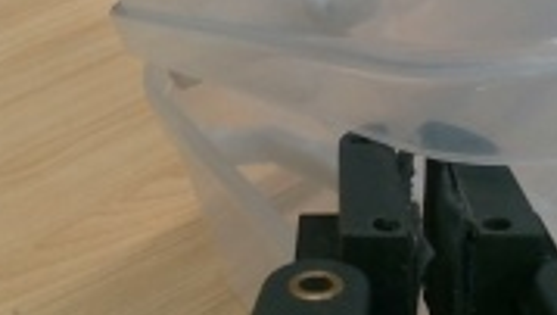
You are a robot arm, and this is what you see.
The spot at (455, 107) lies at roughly 105 millimetres from the camera.
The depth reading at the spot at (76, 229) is 303 millimetres.
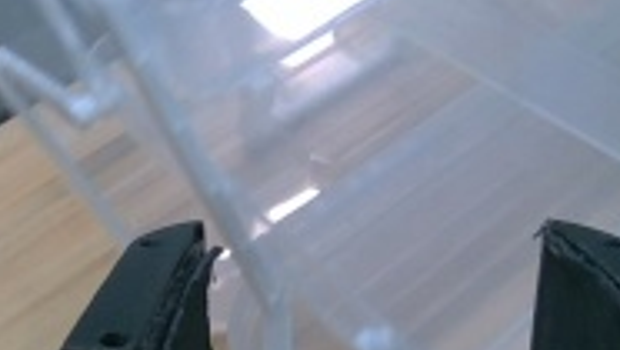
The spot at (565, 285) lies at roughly 92 millimetres from the camera.
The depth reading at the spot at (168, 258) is 90 millimetres.
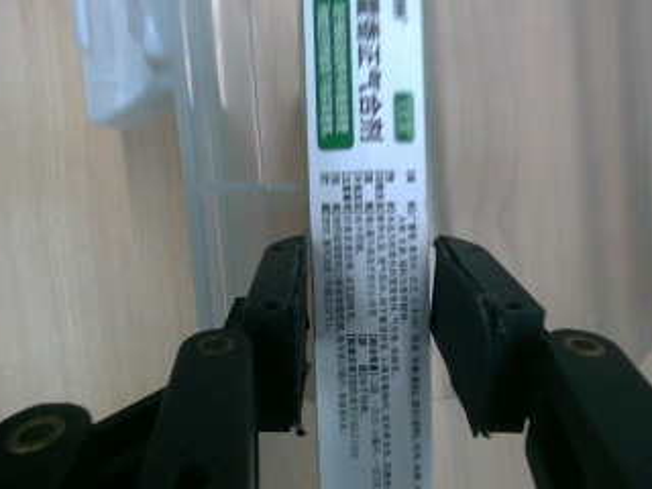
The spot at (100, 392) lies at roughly 196 millimetres from the camera.
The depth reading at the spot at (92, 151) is 192 millimetres.
